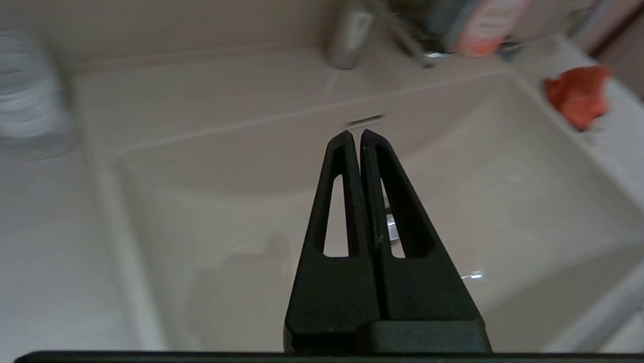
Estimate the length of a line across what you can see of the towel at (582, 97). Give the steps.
Physical size ≈ 10.3 cm
Edges: (571, 68), (592, 122)
Size in the image = √((592 − 571)² + (122 − 68)²) = 58 px
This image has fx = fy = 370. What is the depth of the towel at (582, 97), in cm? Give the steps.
Distance = focal length × physical size / size in the image = 370 × 10.3 / 58 = 65.7 cm
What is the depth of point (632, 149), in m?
0.651
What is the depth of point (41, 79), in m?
0.321
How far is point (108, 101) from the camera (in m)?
0.370
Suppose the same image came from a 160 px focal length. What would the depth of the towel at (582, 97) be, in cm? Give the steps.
Distance = focal length × physical size / size in the image = 160 × 10.3 / 58 = 28.4 cm
